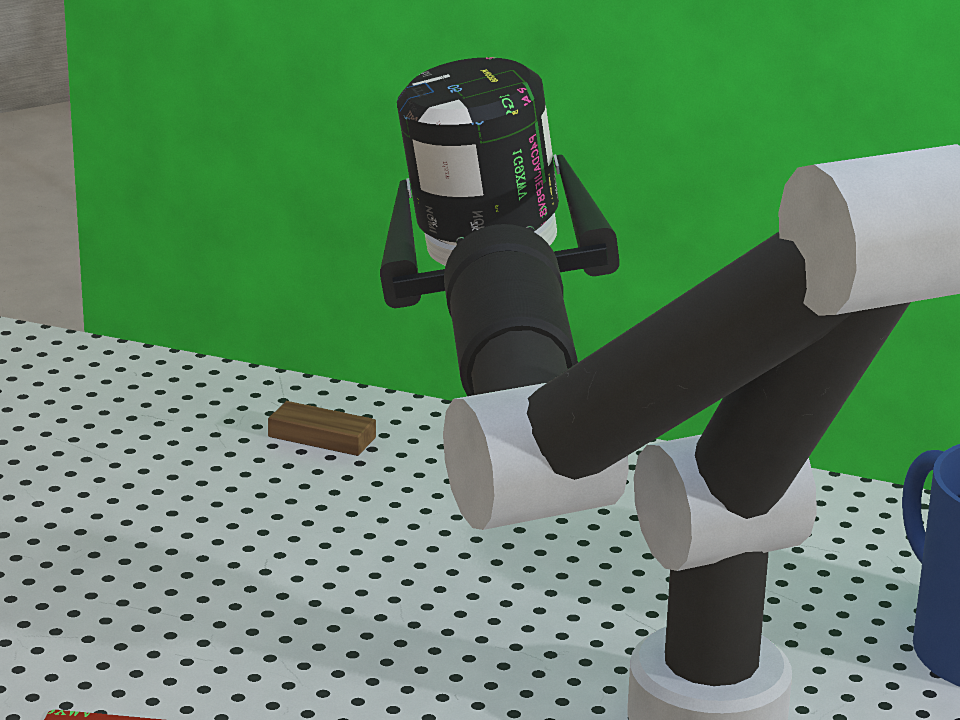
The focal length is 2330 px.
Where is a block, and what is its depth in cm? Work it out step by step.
Pixel: (322, 428)
Edges: (269, 417), (373, 439)
Apparent size = √((373 − 269)² + (439 − 417)²) = 106 px
Physical size ≈ 6.1 cm
Depth = focal length × physical size / apparent size = 2330 × 6.1 / 106 = 134.1 cm
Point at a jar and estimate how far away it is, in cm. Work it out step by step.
Pixel: (478, 150)
Edges: (408, 170), (550, 145)
Apparent size = √((550 − 408)² + (170 − 145)²) = 144 px
Physical size ≈ 7.7 cm
Depth = focal length × physical size / apparent size = 2330 × 7.7 / 144 = 124.6 cm
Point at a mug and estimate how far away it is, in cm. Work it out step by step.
Pixel: (936, 559)
Edges: (931, 450), (931, 669)
Apparent size = 669 − 450 = 219 px
Physical size ≈ 11.0 cm
Depth = focal length × physical size / apparent size = 2330 × 11.0 / 219 = 117.0 cm
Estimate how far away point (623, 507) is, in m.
1.284
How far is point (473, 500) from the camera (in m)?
0.997
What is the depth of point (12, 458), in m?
1.320
